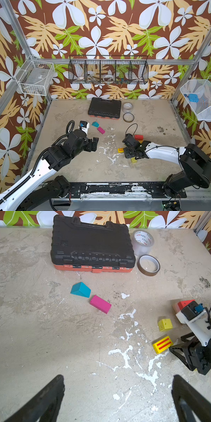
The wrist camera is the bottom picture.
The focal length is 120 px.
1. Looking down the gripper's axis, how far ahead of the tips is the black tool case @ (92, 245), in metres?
0.374 metres forward.
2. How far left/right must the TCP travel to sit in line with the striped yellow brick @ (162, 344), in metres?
It comes to 0.137 metres to the right.
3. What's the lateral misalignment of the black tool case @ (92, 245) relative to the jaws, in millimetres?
76 millimetres to the left or so.
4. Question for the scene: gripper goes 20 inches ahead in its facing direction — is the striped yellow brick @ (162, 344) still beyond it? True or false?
false
